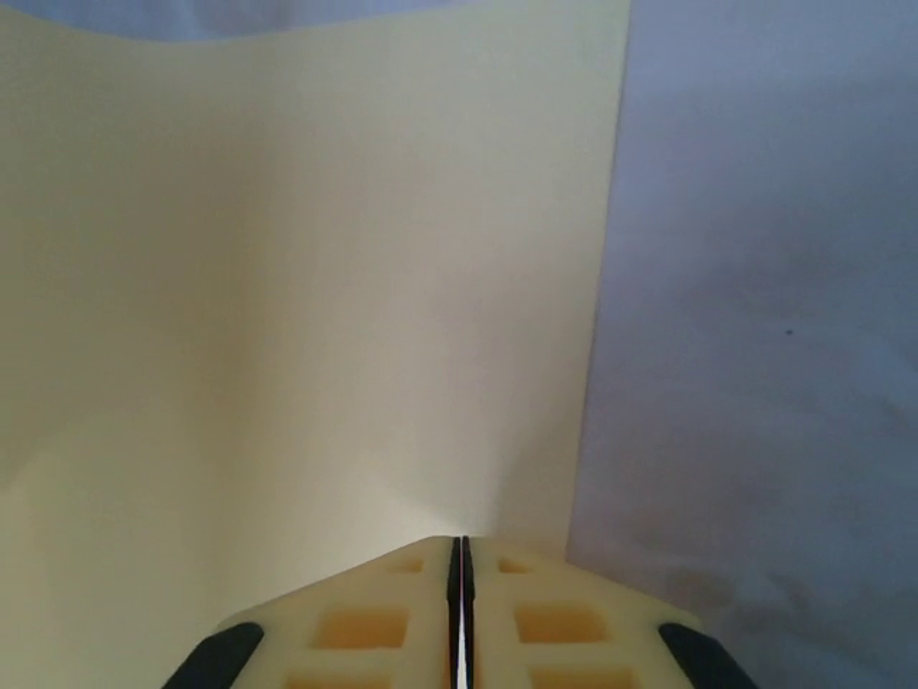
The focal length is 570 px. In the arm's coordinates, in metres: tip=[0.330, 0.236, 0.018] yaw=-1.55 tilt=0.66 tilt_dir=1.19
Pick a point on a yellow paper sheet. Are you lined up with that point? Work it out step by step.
Yellow paper sheet: pixel (301, 254)
Going straight down, the gripper lands at: (488, 543)
Offset right in the image ≈ -0.043 m
Offset up in the image ≈ 0.049 m
Image right, in the arm's axes = (cos(yaw), sin(yaw)) = (cos(-1.55), sin(-1.55)) = (0.021, -1.000)
Image up, in the arm's axes = (-sin(yaw), cos(yaw)) = (1.000, 0.021)
Move = offset right · image right + offset up · image up = -0.043 · (0.021, -1.000) + 0.049 · (1.000, 0.021) = (0.048, 0.044) m
Target = tip + move = (0.330, 0.236) + (0.048, 0.044) = (0.378, 0.280) m
Distance to move = √(0.048² + 0.044²) = 0.065 m
Lined up (within 0.02 m)? 0.065 ≥ 0.02, so no
